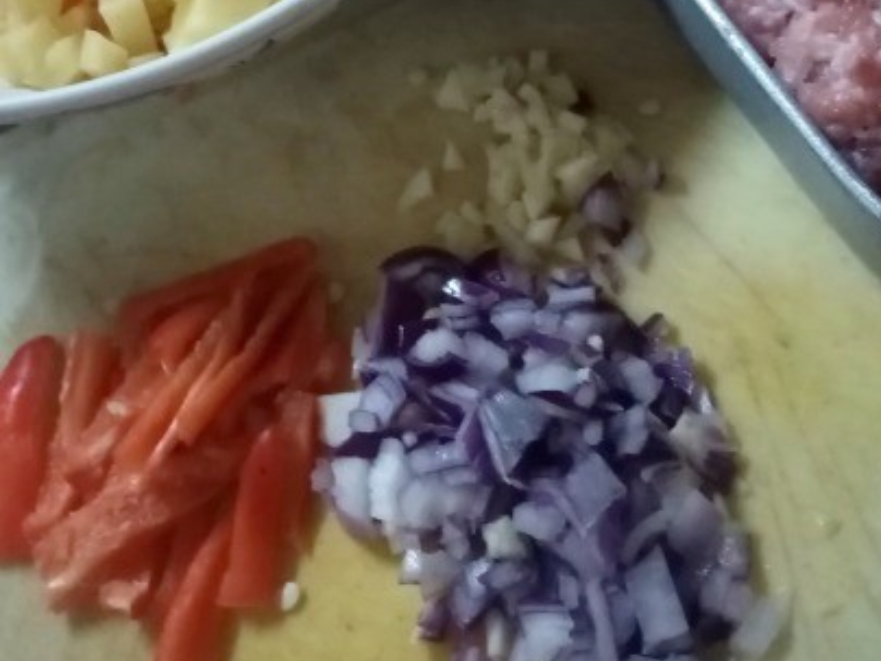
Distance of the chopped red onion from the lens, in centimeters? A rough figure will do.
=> 45 cm
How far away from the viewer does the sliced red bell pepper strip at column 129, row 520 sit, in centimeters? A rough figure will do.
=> 46 cm
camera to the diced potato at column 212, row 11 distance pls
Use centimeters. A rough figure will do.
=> 48 cm
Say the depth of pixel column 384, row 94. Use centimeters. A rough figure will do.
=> 53 cm
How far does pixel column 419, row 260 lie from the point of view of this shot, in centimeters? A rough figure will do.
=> 49 cm
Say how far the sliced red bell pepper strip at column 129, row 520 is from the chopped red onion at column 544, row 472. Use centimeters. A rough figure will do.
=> 9 cm
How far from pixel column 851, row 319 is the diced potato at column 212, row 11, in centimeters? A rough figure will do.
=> 15 cm
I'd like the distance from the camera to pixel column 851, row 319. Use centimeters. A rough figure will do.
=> 47 cm
